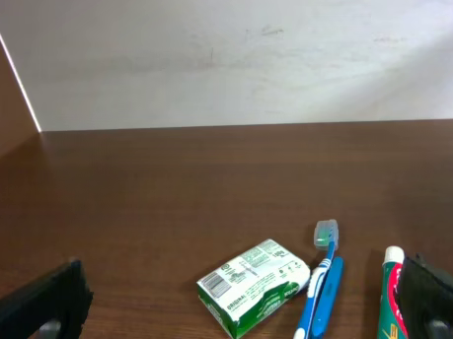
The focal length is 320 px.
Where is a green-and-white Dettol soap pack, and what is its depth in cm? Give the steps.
Position in the image: (250, 286)
Edges: (234, 257), (274, 309)
Size in the image = √((274 - 234)² + (309 - 257)²) = 66 px
Real size ≈ 5.4 cm
Depth = focal length × real size / size in the image = 320 × 5.4 / 66 = 26.2 cm
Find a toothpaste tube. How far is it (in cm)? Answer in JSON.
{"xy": [393, 318], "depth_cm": 24.0}
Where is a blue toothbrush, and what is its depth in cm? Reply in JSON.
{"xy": [327, 231], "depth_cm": 33.3}
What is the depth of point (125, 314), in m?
0.283
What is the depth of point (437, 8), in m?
0.500
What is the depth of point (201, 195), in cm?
43.7
